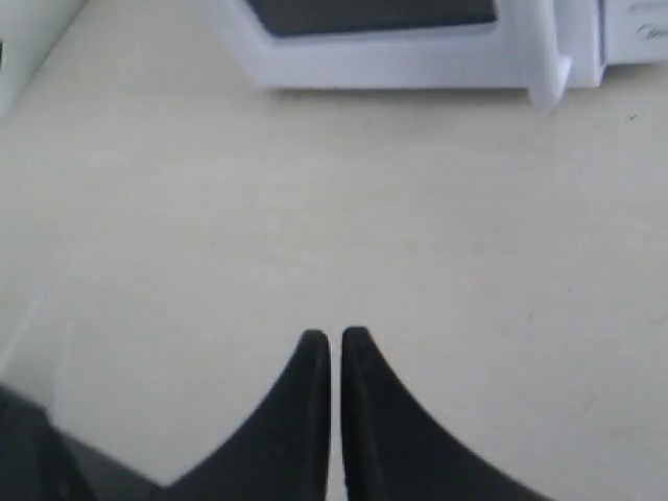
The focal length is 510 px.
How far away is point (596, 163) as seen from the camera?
1.255ft

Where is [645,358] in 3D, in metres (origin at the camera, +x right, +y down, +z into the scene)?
(0.185, 0.076, 0.307)

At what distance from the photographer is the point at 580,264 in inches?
13.82

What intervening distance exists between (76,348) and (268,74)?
349 millimetres

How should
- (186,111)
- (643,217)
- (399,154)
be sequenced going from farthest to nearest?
(186,111), (399,154), (643,217)

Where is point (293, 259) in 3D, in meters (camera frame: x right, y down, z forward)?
(-0.035, 0.027, 0.470)

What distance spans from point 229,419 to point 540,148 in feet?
1.078

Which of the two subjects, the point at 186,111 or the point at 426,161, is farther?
the point at 186,111

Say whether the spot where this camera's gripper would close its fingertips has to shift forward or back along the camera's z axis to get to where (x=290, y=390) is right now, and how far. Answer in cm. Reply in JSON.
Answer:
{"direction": "back", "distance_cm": 3.2}

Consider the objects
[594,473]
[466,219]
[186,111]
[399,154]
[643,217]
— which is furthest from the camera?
[186,111]

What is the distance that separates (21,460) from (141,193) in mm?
305

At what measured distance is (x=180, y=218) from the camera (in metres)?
0.574

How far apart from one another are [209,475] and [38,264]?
68.9cm

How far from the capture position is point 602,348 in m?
0.320

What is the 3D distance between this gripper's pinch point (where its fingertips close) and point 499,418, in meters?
0.247

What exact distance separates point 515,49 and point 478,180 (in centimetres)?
10.2

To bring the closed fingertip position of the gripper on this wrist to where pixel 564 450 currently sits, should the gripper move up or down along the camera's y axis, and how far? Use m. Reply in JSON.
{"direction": "down", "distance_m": 0.097}

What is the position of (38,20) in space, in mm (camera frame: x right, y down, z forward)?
(-541, -385, 955)

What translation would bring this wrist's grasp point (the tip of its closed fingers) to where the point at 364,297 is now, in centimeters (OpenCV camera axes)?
(2.7, 2.4, 29.6)

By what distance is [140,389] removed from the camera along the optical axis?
0.472 metres

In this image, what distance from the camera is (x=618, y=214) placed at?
35.7cm

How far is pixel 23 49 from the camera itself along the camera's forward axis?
94.5 cm

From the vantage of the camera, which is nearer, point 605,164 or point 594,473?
point 594,473

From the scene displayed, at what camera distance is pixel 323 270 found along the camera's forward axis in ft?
1.469

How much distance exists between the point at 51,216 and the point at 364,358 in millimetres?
711

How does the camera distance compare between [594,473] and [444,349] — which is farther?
[444,349]

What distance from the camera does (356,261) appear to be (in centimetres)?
43.7
